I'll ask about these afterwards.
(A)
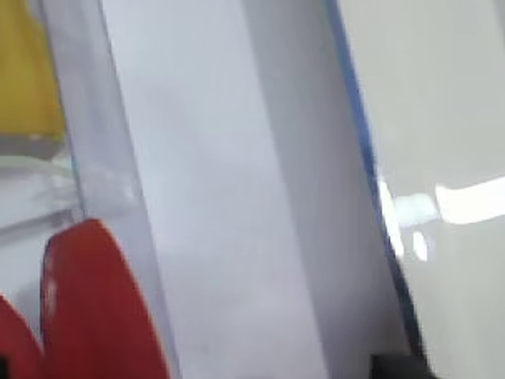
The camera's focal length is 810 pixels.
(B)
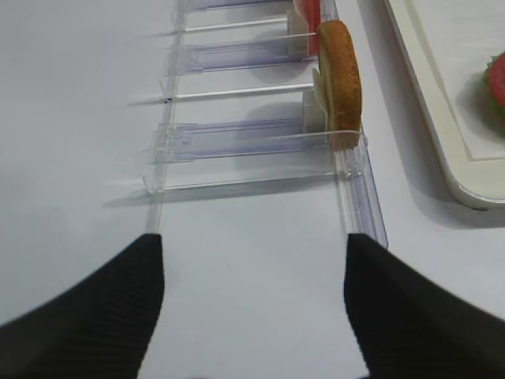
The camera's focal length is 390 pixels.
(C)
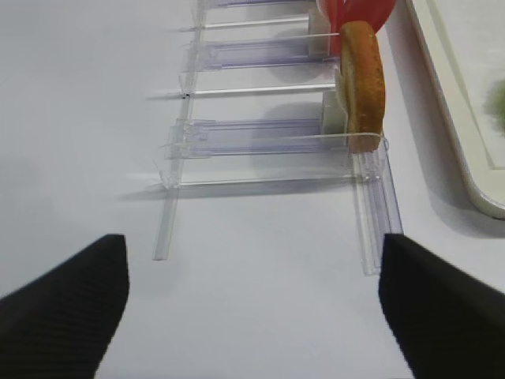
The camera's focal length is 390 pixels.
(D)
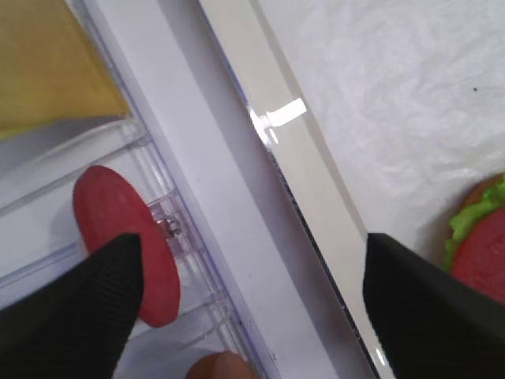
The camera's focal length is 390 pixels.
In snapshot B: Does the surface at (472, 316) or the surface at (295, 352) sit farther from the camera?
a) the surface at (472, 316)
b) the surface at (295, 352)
b
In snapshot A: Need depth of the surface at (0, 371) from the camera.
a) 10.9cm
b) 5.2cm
a
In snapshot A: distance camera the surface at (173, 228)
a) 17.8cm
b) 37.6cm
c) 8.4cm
a
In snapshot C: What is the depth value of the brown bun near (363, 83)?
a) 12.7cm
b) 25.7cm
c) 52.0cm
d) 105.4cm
b
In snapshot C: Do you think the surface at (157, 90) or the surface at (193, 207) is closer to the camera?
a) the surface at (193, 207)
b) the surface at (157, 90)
a
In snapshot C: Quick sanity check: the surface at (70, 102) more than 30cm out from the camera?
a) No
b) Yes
b
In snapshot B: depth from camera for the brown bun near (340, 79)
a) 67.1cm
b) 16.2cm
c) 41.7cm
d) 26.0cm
d
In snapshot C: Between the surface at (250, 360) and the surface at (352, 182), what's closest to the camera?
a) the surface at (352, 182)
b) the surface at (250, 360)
b
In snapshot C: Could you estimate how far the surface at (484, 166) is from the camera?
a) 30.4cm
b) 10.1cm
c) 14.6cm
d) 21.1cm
a
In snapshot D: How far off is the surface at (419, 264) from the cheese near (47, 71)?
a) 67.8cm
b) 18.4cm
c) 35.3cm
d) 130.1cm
b
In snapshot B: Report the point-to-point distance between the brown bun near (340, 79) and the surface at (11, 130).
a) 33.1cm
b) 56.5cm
a
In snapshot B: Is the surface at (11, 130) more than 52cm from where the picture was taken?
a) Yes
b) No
b
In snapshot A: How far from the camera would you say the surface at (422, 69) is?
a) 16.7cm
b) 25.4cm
a
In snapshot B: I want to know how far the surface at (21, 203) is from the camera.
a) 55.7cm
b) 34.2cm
b
